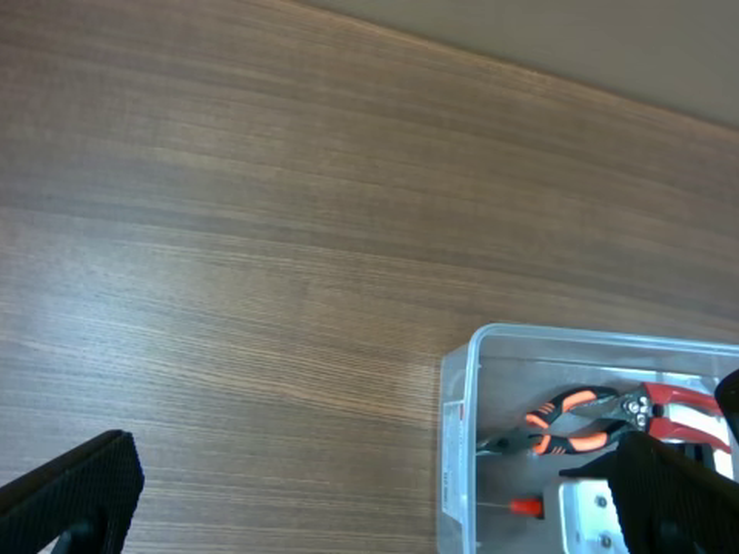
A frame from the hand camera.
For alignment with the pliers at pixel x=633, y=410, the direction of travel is right.
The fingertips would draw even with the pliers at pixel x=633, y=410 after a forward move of 0.269 metres.
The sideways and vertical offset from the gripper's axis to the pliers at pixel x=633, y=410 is 0.220 metres right and 0.222 metres down.
